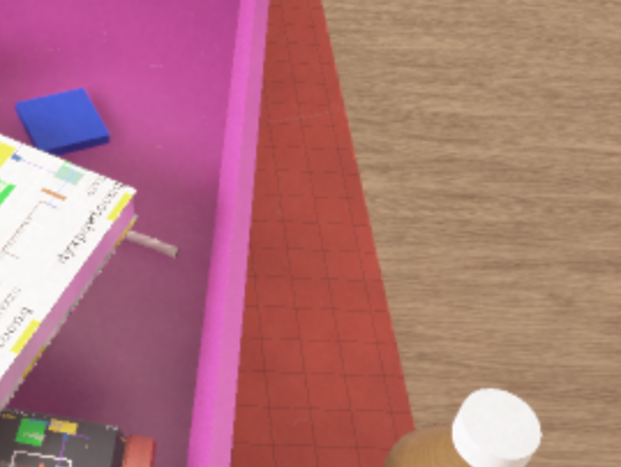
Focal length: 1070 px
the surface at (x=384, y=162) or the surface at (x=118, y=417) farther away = The surface at (x=384, y=162)
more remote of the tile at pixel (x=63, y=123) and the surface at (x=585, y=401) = The surface at (x=585, y=401)
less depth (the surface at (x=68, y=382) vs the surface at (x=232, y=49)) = The surface at (x=68, y=382)
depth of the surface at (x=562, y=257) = 188.4 centimetres
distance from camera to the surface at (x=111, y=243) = 56.4 centimetres
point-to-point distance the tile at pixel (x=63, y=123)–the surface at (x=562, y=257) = 129.1 centimetres
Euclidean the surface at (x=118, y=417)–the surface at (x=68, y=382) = 3.6 centimetres
